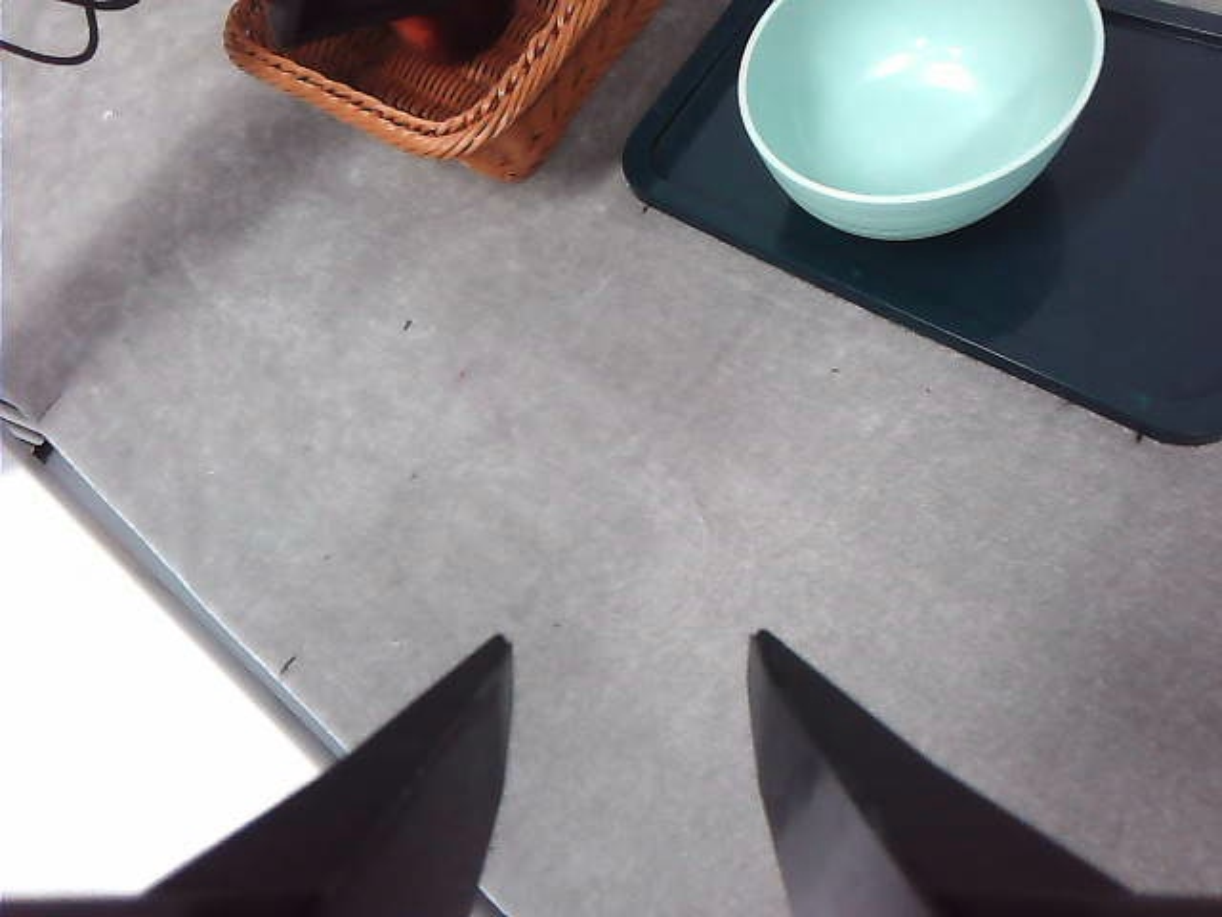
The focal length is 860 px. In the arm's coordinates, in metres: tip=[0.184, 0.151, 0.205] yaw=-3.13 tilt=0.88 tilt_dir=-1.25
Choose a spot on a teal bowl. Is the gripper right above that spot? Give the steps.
Teal bowl: pixel (902, 115)
Spot straight below the gripper: (818, 783)
Error right in the image ≈ 0.058 m
Error up in the image ≈ 0.250 m
Image right, in the arm's axes = (cos(yaw), sin(yaw)) = (cos(-3.13), sin(-3.13)) = (-1.000, -0.012)
Image up, in the arm's axes = (-sin(yaw), cos(yaw)) = (0.012, -1.000)
Move = error right * image right + error up * image up = 0.058 * (-1.000, -0.012) + 0.250 * (0.012, -1.000) = (-0.055, -0.251) m
Goal = tip + move = (0.184, 0.151) + (-0.055, -0.251) = (0.129, -0.100) m
Length of the move = sqrt((-0.055)^2 + (-0.251)^2) = 0.257 m
Lined up (within 0.02 m)? 0.257 >= 0.02, so no
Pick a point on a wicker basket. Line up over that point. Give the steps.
Wicker basket: pixel (493, 113)
Spot straight below the gripper: (818, 783)
Error right in the image ≈ -0.096 m
Error up in the image ≈ 0.247 m
Image right, in the arm's axes = (cos(yaw), sin(yaw)) = (cos(-3.13), sin(-3.13)) = (-1.000, -0.012)
Image up, in the arm's axes = (-sin(yaw), cos(yaw)) = (0.012, -1.000)
Move = error right * image right + error up * image up = -0.096 * (-1.000, -0.012) + 0.247 * (0.012, -1.000) = (0.099, -0.246) m
Goal = tip + move = (0.184, 0.151) + (0.099, -0.246) = (0.283, -0.095) m
Length of the move = sqrt(0.099^2 + (-0.246)^2) = 0.265 m
Lined up to begin with (within 0.02 m)? 0.265 >= 0.02, so no
